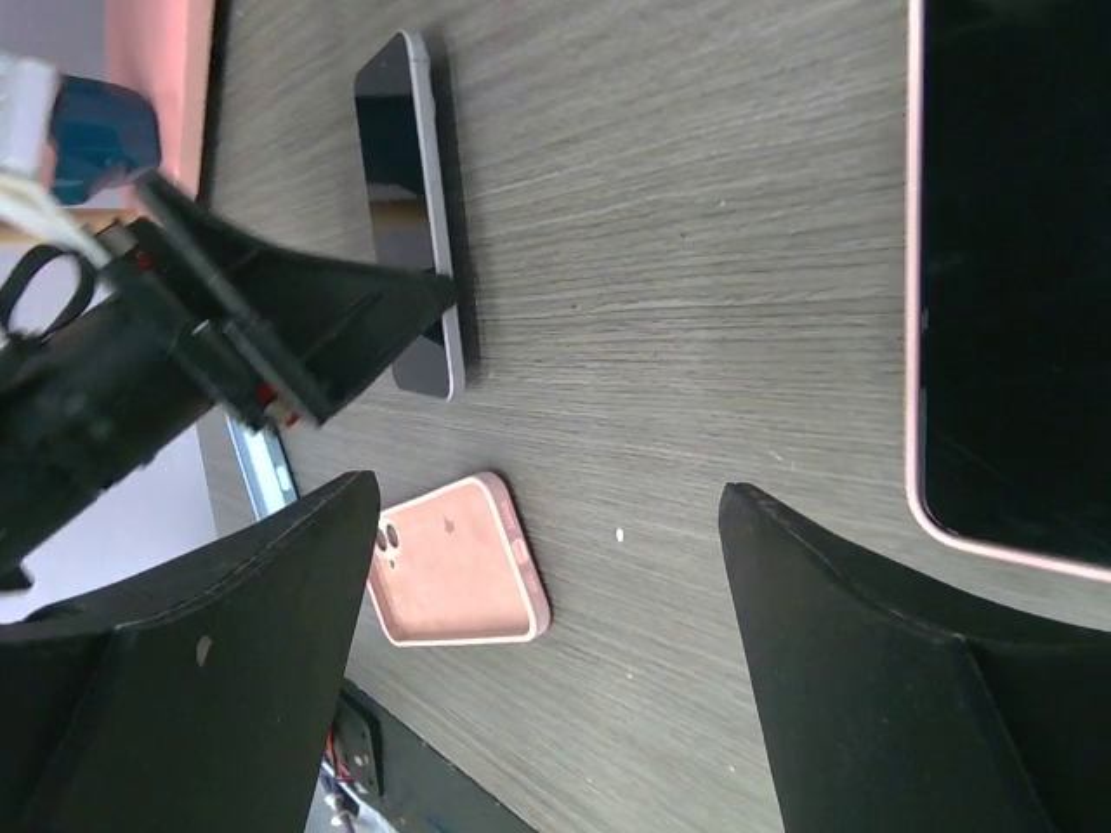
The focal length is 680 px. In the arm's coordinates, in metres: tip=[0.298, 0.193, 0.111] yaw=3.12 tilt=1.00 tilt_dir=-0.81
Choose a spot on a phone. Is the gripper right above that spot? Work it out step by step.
Phone: pixel (453, 580)
Spot straight below the gripper: (779, 425)
Offset right in the image ≈ -0.183 m
Offset up in the image ≈ -0.124 m
Image right, in the arm's axes = (cos(yaw), sin(yaw)) = (cos(3.12), sin(3.12)) = (-1.000, 0.022)
Image up, in the arm's axes = (-sin(yaw), cos(yaw)) = (-0.022, -1.000)
Move = offset right × image right + offset up × image up = -0.183 × (-1.000, 0.022) + (-0.124) × (-0.022, -1.000) = (0.186, 0.120) m
Goal = tip + move = (0.298, 0.193) + (0.186, 0.120) = (0.484, 0.313) m
Length of the move = √(0.186² + 0.120²) = 0.221 m
Lined up (within 0.02 m)? 0.221 ≥ 0.02, so no
